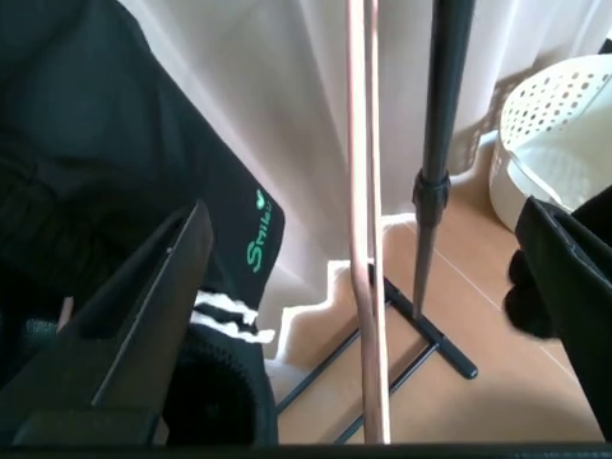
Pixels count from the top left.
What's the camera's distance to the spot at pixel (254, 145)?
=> Maybe 562 mm.
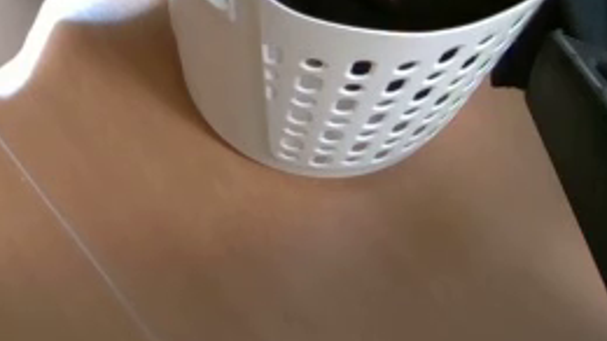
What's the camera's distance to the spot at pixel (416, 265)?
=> Maybe 798 mm.
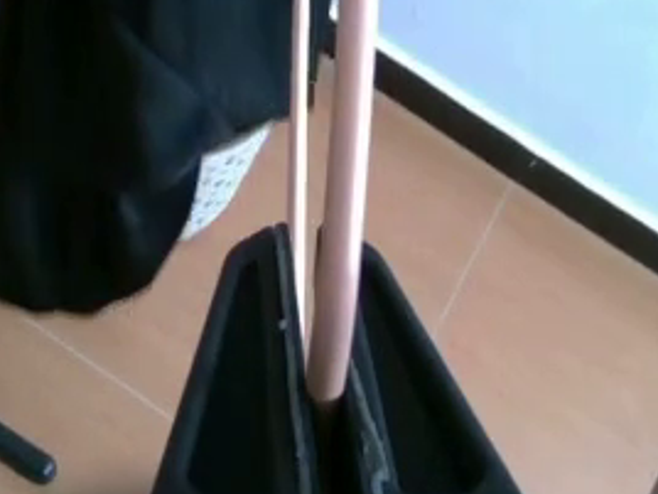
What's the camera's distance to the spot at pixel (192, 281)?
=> Maybe 1299 mm.
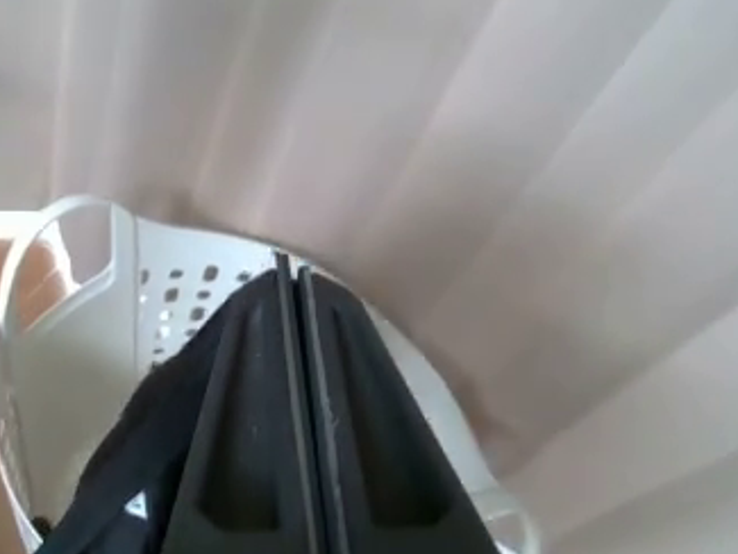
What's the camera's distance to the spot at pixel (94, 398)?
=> Maybe 748 mm.
